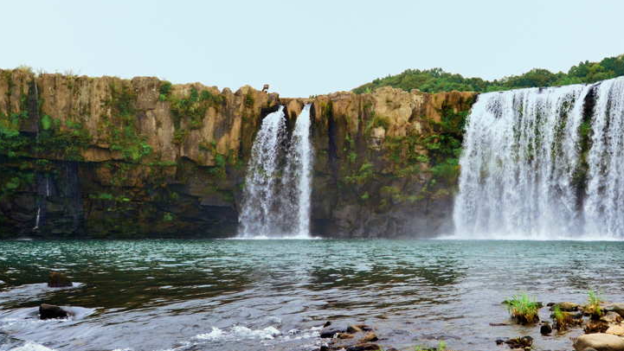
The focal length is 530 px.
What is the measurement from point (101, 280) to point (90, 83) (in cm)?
3299

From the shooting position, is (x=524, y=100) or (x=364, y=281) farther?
(x=524, y=100)

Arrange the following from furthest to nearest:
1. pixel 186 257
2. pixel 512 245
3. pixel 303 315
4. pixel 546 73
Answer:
pixel 546 73 > pixel 512 245 > pixel 186 257 > pixel 303 315

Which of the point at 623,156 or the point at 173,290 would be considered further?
the point at 623,156

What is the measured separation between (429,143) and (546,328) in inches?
1430

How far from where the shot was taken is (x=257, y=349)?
792 cm

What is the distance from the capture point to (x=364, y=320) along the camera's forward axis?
9555mm

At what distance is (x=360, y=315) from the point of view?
1007 cm

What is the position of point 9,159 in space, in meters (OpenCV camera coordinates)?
(-23.57, -1.25, 43.15)

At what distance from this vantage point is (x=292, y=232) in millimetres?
45293

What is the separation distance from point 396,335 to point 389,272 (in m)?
9.02

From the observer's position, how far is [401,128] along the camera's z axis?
1727 inches

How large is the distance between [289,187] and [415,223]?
11201 mm

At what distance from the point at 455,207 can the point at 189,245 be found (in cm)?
2138

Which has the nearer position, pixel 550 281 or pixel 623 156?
pixel 550 281

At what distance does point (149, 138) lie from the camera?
45.1 meters

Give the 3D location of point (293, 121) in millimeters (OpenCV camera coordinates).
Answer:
(-1521, -4691, 45942)

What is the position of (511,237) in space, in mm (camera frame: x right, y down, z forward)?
(15320, 4742, 39302)

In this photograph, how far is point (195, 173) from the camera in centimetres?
4484

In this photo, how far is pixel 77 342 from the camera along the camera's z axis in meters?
8.59

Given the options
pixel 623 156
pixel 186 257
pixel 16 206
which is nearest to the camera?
pixel 186 257

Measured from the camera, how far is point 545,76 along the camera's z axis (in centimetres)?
7600

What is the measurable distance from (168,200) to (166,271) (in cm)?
2797
